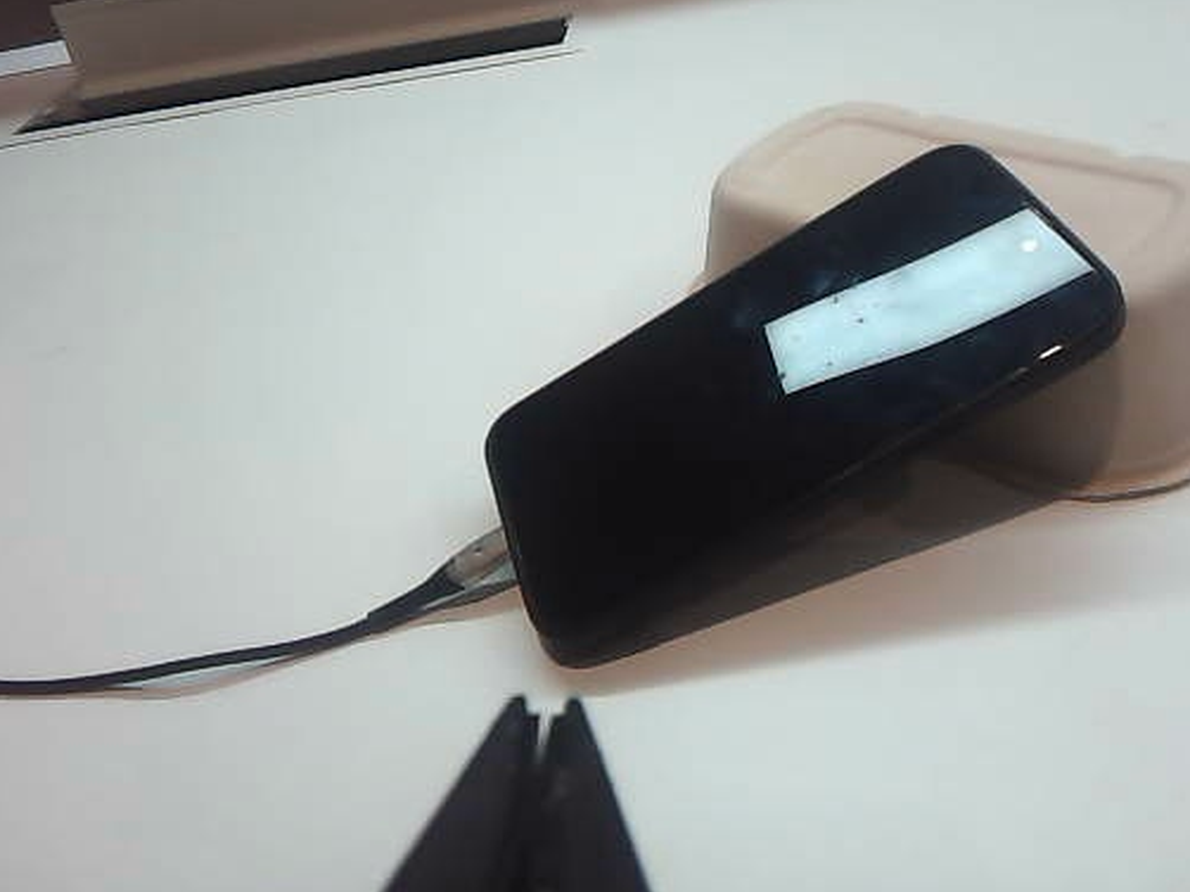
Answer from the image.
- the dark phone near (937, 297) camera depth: 26.6 centimeters
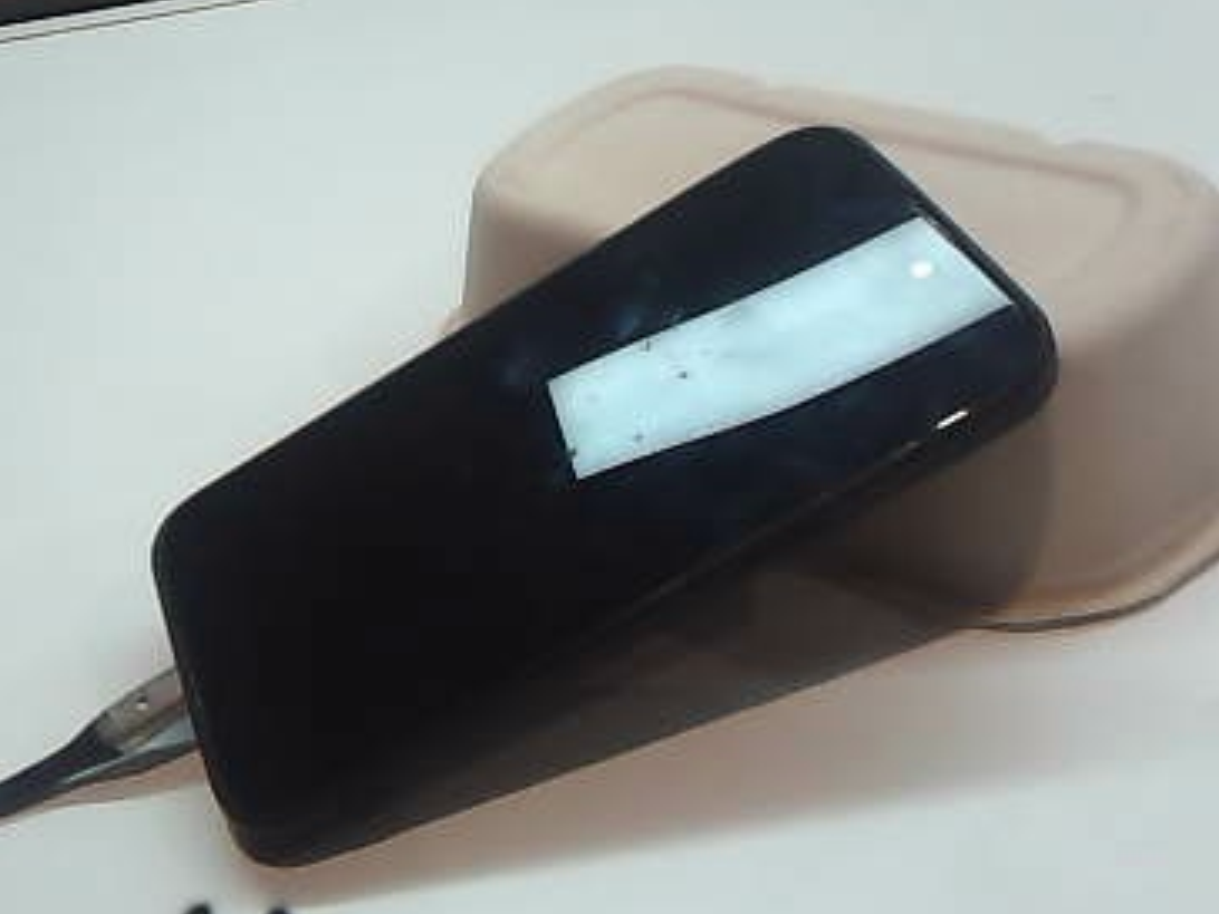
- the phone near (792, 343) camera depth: 26.6 centimeters
